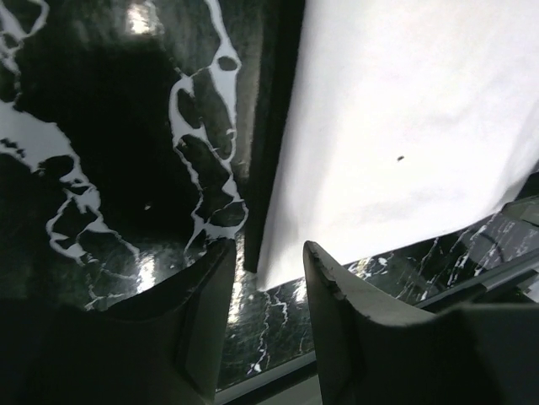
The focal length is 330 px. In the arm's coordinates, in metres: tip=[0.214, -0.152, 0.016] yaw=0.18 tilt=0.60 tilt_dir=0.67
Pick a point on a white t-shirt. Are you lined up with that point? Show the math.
White t-shirt: at (396, 126)
Going straight down, the gripper lands at: (255, 235)
Offset right in the image ≈ 0.061 m
Offset up in the image ≈ 0.049 m
Image right, in the arm's axes = (cos(yaw), sin(yaw)) = (cos(0.18), sin(0.18)) = (0.984, 0.179)
Image up, in the arm's axes = (-sin(yaw), cos(yaw)) = (-0.179, 0.984)
Move = offset right * image right + offset up * image up = 0.061 * (0.984, 0.179) + 0.049 * (-0.179, 0.984) = (0.051, 0.059) m
Target = tip + move = (0.214, -0.152) + (0.051, 0.059) = (0.265, -0.093) m
Distance to move = sqrt(0.051^2 + 0.059^2) = 0.078 m
Lined up (within 0.02 m)? 0.078 >= 0.02, so no
